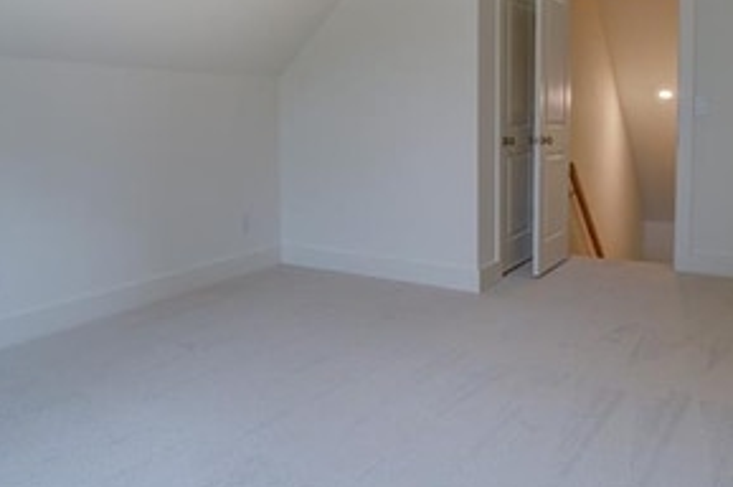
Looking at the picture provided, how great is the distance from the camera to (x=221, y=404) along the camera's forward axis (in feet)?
9.05

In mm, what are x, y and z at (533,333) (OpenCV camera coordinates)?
(806, 419, 3670)

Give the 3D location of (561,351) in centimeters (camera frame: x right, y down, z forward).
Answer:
(87, 47, 342)

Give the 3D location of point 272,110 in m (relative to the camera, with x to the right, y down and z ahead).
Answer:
(-0.71, -0.99, 4.99)

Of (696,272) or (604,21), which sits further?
(604,21)

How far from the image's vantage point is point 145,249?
4.07 meters

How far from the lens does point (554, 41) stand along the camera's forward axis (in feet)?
15.5

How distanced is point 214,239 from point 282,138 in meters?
0.99

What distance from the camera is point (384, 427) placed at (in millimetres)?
2617

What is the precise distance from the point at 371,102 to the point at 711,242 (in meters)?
2.41

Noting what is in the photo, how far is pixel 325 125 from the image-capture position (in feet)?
15.9

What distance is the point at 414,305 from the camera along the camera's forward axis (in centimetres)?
413

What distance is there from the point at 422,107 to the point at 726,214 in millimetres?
2121

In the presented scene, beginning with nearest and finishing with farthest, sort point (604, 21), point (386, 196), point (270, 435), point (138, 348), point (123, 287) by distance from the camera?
point (270, 435) < point (138, 348) < point (123, 287) < point (386, 196) < point (604, 21)

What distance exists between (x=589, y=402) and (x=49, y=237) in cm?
264

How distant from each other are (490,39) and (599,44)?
321cm

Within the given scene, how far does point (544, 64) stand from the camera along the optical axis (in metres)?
4.59

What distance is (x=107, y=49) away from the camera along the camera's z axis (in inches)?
140

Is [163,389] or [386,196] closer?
[163,389]

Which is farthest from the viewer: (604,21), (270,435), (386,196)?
(604,21)

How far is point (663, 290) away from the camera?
4.54 metres

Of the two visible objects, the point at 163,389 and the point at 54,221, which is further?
the point at 54,221

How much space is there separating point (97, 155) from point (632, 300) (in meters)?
3.17
